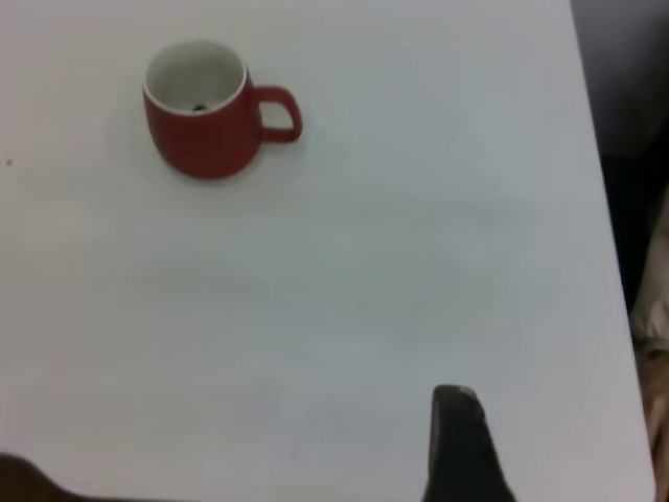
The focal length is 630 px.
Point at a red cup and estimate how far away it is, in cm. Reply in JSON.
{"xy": [203, 99], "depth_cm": 56.9}
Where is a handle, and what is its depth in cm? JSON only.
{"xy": [275, 94], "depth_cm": 51.6}
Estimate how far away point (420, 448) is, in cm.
45.0
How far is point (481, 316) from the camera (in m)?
0.498
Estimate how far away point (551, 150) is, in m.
0.575
